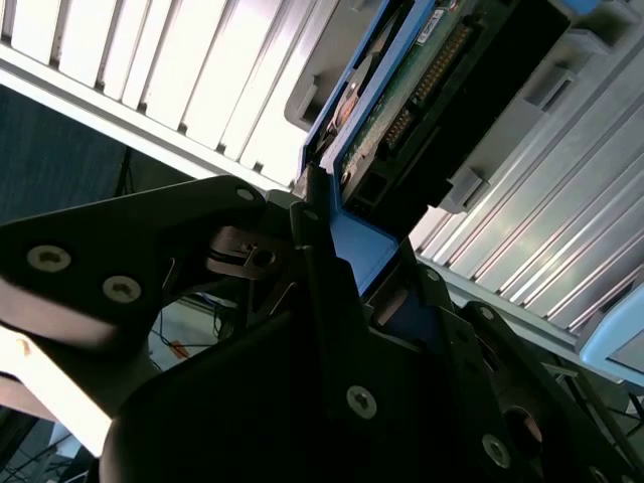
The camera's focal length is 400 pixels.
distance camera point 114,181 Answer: 1278 mm
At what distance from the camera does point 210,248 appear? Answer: 103 mm
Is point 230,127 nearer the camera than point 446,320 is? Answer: no
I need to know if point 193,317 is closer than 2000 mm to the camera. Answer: yes
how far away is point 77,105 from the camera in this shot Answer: 366 mm
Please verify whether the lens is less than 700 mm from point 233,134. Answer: yes
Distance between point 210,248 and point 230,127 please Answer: 300 mm
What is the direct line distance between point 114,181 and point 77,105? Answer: 1015 mm
